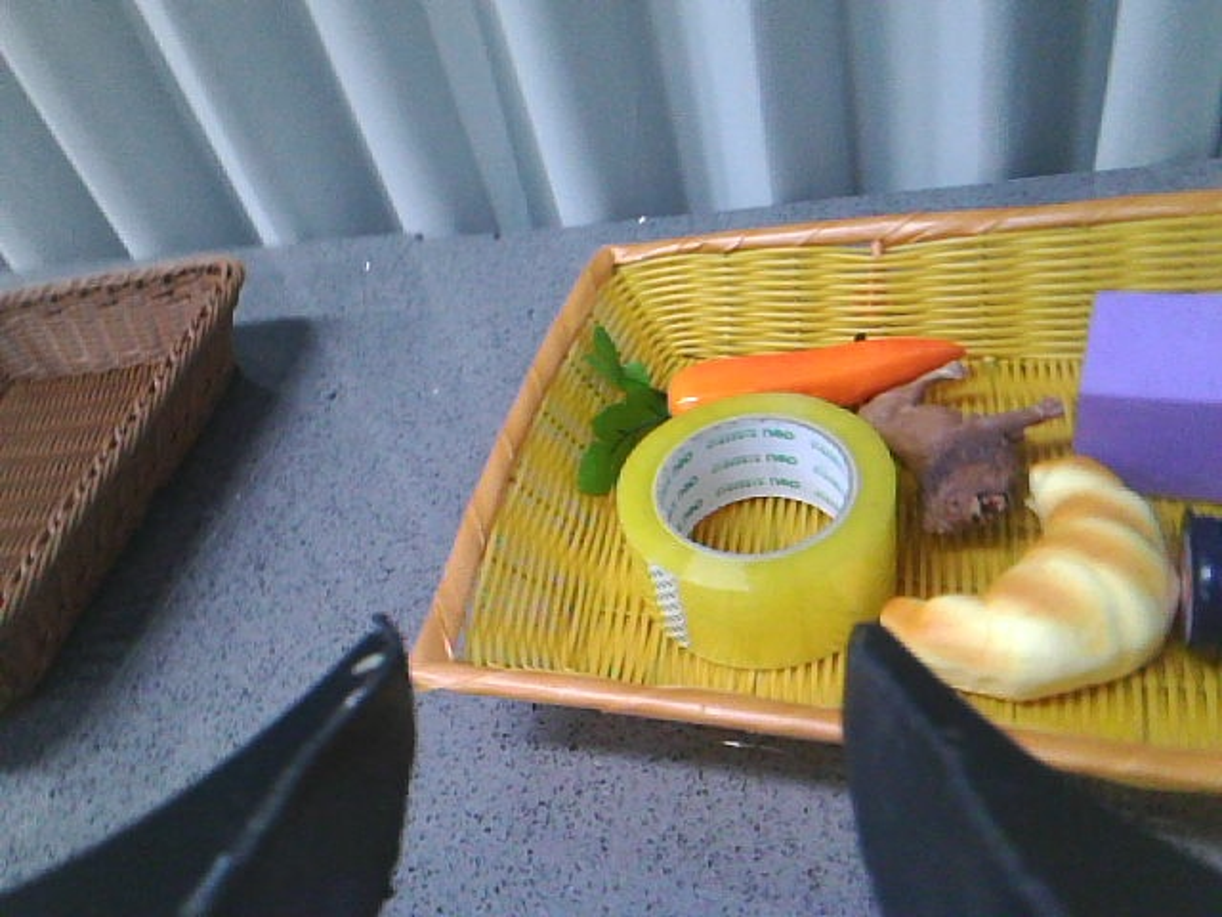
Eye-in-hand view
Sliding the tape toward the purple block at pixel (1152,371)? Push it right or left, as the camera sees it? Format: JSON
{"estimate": "right"}

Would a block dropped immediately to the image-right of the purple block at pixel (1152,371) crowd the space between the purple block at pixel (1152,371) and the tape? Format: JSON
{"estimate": "no"}

